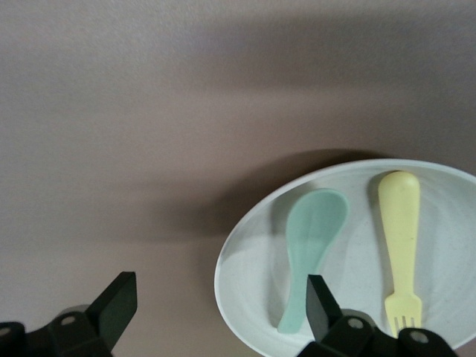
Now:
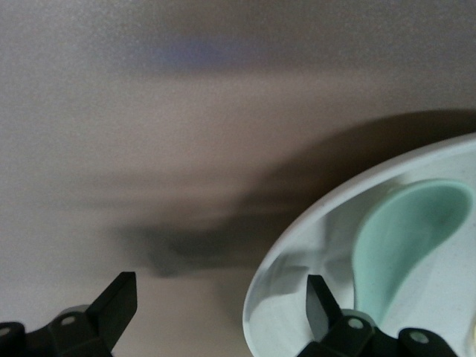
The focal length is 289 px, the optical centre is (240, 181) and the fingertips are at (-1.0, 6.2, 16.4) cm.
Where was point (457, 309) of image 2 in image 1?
[369, 287]
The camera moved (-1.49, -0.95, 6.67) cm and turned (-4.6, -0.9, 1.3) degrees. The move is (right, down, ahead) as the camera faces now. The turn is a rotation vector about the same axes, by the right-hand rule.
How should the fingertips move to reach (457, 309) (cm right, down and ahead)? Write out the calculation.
Match in image 1: (369, 287)
Lens distortion: small
Corrected for the turn = (369, 287) rotated by (4.6, 0.9, -1.3) degrees = (373, 259)
Parallax in x = 373 - 457 = -84 px
Pixels from centre = 373 - 240 = 133 px
Depth = (focal length × move right - pixels from centre × move ahead) / parallax = (289 × (-1.49) - 133 × 6.67) / (-84) = (-430.61 - 887.11) / (-84) = -1317.72 / (-84) = 15.7 cm
Right of the camera = (x - centre x) × depth / focal length = (457 - 240) × 15.7 / 289 = 11.8 cm
Down from the camera = (y - centre y) × depth / focal length = (309 - 181) × 15.7 / 289 = 7.0 cm
From the fingertips = (right, down, depth) - fingertips = (11.8, 7.0, 15.7) - (-1.0, 6.2, 16.4) = (12.8, 0.8, -0.7) cm
Would closing now pinch that exact spot? no
